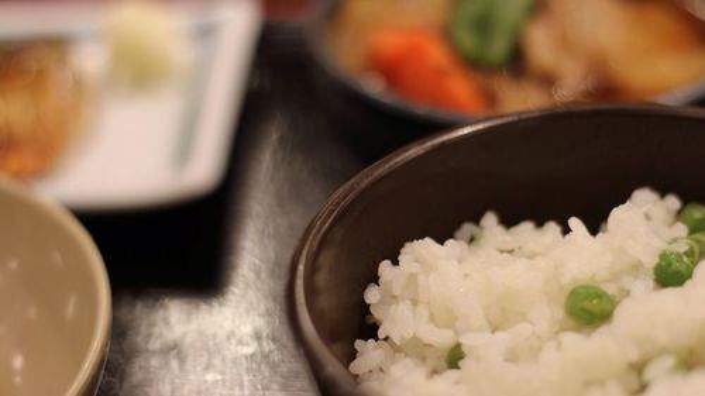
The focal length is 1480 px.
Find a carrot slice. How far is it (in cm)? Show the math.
Location: (425, 69)
Edge pixels: (371, 37), (487, 109)
Span in pixels = sqrt((487 - 371)^2 + (109 - 37)^2) = 137 px
Actual span: about 3.9 cm
Depth = focal length * actual span / span in pixels = 1480 * 3.9 / 137 = 42.1 cm
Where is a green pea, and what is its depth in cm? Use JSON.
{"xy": [588, 305], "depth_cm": 24.8}
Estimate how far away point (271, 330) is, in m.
0.346
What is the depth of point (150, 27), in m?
0.479
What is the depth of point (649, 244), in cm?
26.0
